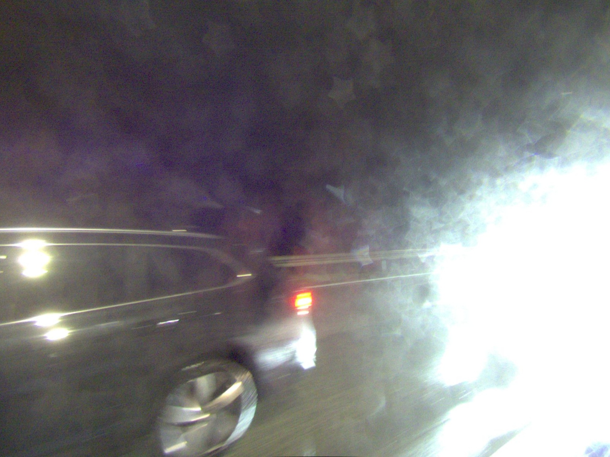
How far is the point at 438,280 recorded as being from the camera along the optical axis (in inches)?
431

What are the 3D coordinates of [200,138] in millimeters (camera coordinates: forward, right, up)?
(15591, -4260, 3534)

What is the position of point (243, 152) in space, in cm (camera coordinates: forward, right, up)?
(2079, -334, 399)

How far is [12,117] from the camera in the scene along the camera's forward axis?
1269cm

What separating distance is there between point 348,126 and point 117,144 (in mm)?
13920

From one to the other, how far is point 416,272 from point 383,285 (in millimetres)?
3243

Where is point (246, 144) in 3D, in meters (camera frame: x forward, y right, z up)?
(20.50, -3.14, 4.37)

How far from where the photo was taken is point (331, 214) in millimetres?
20166

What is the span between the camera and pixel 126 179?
1260 centimetres

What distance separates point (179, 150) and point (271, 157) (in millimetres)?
9515

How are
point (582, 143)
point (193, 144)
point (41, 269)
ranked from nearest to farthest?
1. point (41, 269)
2. point (193, 144)
3. point (582, 143)

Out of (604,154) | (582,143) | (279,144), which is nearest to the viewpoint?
(279,144)

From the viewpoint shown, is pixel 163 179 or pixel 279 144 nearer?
pixel 163 179

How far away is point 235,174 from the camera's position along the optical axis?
21728 mm

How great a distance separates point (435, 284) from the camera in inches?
395

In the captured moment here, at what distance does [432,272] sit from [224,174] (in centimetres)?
1027

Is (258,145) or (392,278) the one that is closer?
(392,278)

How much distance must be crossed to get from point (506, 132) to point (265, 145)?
63.4ft

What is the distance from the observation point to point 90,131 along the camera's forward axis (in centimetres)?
1296

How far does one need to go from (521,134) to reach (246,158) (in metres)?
21.0

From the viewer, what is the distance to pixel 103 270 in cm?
241

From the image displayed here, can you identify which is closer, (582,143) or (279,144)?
(279,144)

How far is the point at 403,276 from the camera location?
12267 mm
